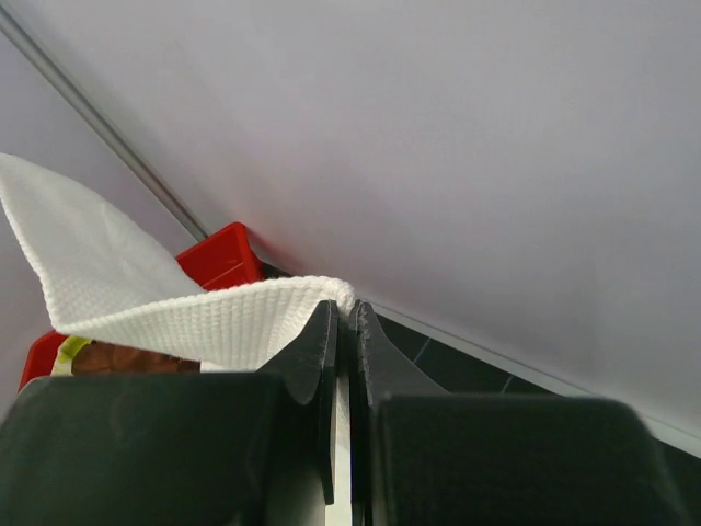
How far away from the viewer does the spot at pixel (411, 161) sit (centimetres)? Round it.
33cm

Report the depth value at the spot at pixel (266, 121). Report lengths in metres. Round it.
0.42m

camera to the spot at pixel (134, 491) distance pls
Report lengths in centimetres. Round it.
3cm

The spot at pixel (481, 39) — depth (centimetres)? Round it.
22cm

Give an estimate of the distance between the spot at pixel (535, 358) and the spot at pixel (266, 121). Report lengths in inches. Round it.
14in

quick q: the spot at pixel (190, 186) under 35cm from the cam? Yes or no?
no

